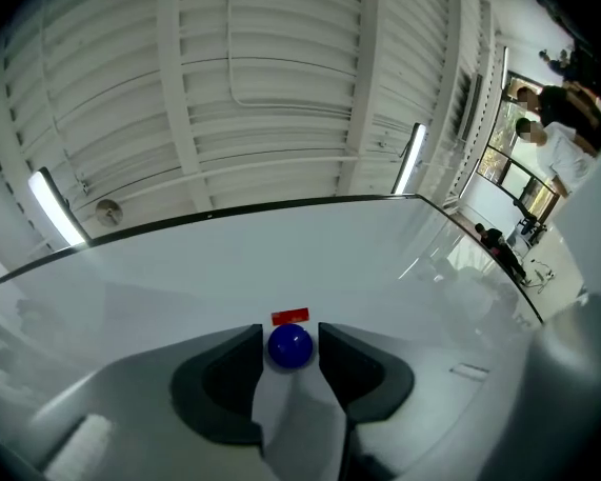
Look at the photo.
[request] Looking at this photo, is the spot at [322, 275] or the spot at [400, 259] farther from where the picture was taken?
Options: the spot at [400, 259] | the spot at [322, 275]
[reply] the spot at [400, 259]
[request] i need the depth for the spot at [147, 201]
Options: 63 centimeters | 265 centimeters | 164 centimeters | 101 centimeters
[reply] 101 centimeters
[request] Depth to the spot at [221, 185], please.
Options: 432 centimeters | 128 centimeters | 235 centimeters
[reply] 128 centimeters
